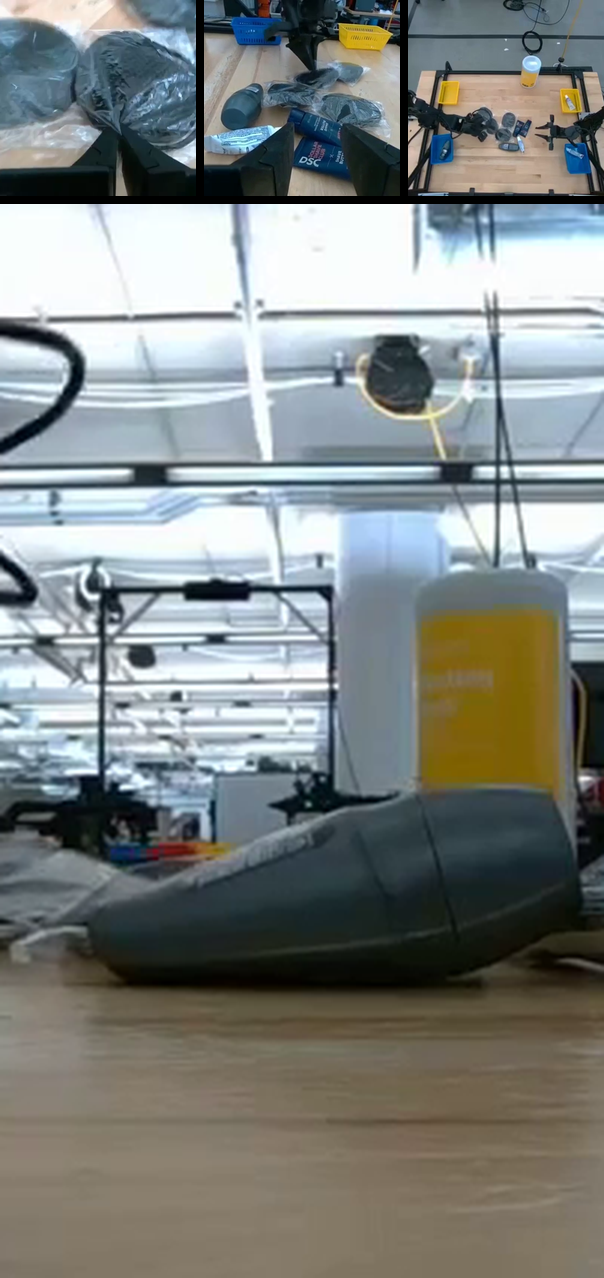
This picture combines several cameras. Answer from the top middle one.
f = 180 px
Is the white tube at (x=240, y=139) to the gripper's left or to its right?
left
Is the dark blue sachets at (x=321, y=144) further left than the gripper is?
no
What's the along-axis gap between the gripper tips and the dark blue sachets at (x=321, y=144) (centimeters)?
8.6
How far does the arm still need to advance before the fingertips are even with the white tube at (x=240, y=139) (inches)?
3.0
